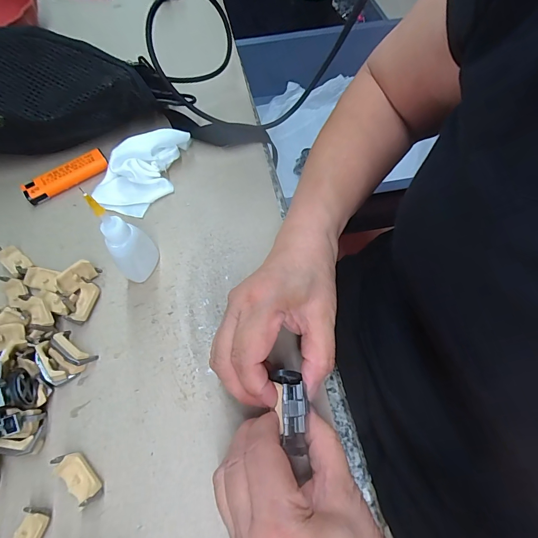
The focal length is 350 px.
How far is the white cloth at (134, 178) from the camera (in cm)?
33.2
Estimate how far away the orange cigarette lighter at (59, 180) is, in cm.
34.6
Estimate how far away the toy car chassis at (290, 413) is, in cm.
21.3
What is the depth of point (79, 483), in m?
0.215
